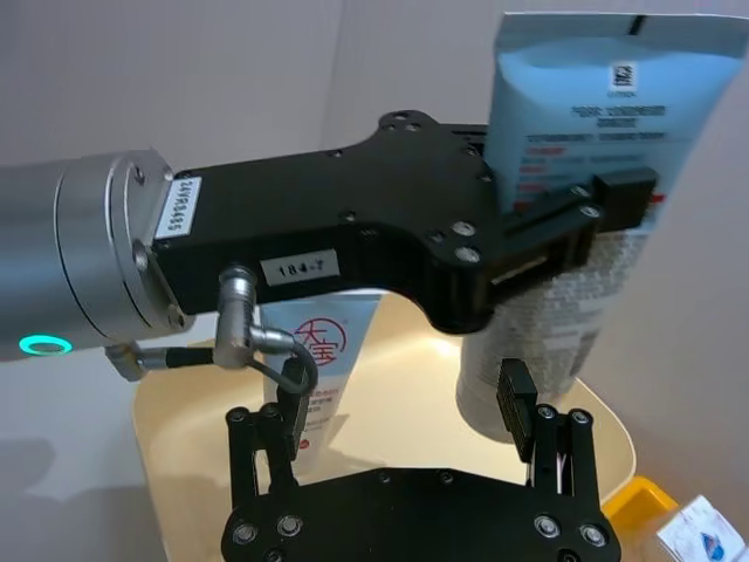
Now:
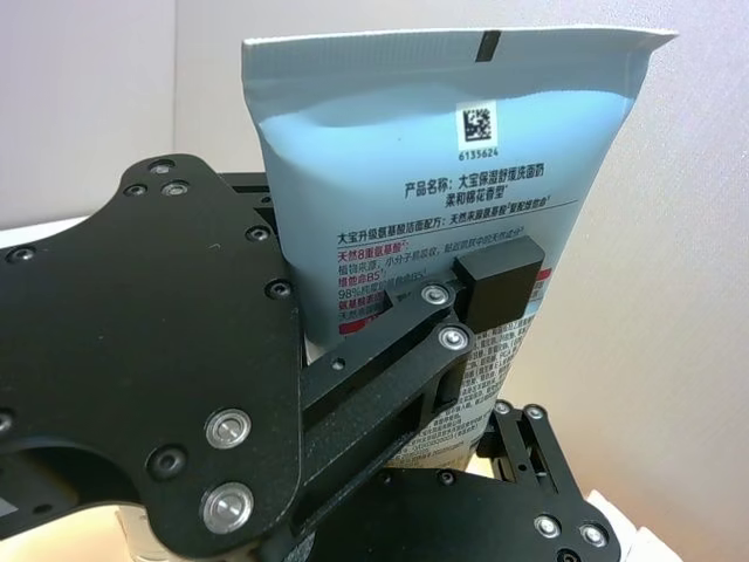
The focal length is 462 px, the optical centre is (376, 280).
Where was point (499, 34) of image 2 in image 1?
[645, 18]
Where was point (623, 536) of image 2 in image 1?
[729, 545]
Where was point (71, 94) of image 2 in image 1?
[252, 81]
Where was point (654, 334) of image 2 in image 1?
out of view
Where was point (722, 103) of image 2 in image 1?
out of view
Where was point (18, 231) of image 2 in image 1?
hidden
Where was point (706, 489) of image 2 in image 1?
out of view
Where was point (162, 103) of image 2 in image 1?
[320, 92]
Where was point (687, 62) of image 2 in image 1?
out of view
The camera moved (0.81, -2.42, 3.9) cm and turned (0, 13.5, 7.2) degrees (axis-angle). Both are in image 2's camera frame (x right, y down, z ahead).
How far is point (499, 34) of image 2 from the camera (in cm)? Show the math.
Match in image 1: (645, 18)
Lens distortion: small
Without the rotation = (645, 18) rotated by (0, -13.5, -7.2) degrees = (485, 19)
Disparity in y = 19 - 34 = -15 px
Pixels from centre = 19 - 280 = -261 px
Depth = (focal length * move down - pixels from centre * move ahead) / disparity = (462 * (-2.42) - (-261) * 3.9) / (-15) = (-1118.04 - (-1017.9)) / (-15) = -100.14 / (-15) = 6.7 cm
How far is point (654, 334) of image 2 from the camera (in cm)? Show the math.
Match in image 1: out of view, so can't triangulate
Depth: about 29.9 cm
